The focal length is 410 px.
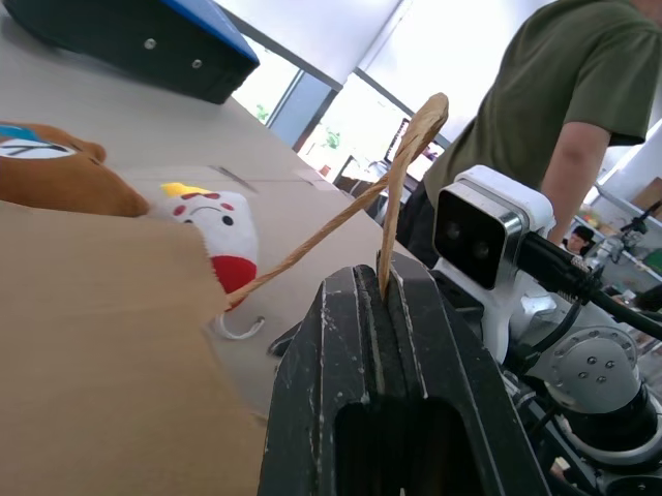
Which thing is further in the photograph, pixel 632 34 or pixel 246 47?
pixel 632 34

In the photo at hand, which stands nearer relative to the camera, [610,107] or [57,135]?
[57,135]

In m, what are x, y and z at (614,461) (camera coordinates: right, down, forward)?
(0.203, 0.152, 0.288)

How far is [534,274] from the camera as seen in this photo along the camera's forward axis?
192mm

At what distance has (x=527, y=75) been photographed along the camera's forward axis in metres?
0.907

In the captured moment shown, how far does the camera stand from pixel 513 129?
930 millimetres

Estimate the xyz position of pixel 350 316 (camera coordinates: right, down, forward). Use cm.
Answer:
(0.3, 1.1, 6.8)

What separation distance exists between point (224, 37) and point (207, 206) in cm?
34.0

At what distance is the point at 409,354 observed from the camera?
6.2cm

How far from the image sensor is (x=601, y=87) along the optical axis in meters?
0.809

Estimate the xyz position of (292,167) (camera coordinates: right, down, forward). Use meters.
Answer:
(-0.067, -0.137, 0.685)

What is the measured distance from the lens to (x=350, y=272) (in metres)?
0.082

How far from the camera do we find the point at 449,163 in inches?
40.64

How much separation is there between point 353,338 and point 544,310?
0.239m

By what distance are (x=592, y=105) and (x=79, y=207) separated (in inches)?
36.34

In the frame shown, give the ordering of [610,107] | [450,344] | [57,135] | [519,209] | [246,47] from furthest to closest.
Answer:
[610,107] > [246,47] > [57,135] > [519,209] > [450,344]

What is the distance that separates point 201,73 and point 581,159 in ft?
2.403

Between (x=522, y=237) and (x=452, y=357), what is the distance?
14.1 centimetres

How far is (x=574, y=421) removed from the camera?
0.294 m

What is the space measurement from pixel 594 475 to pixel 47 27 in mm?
624

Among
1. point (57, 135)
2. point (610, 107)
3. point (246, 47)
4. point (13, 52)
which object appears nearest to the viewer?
point (57, 135)

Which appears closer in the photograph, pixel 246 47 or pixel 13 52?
pixel 13 52

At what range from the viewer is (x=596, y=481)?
12.09 inches
